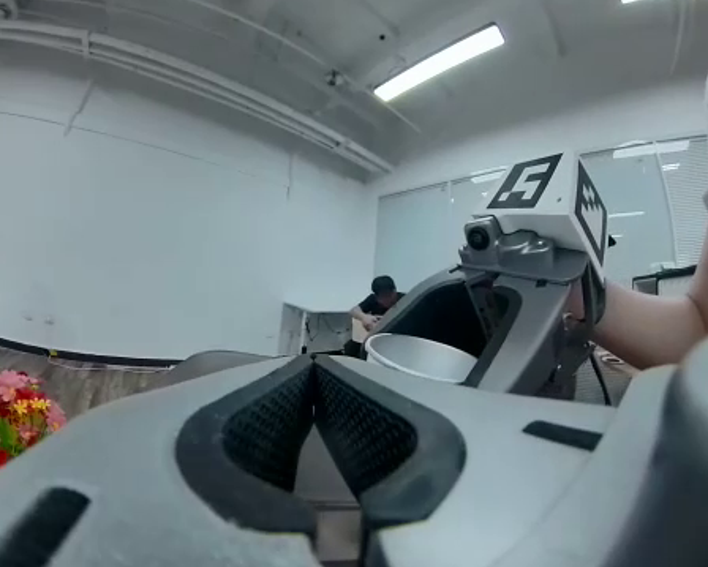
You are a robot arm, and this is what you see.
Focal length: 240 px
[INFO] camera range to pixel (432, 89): 244.6 centimetres.
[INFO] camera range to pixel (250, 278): 241.8 centimetres.
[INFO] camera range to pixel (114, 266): 146.1 centimetres.
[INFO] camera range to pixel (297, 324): 287.0 centimetres.
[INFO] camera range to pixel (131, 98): 123.6 centimetres.
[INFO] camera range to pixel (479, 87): 225.4 centimetres.
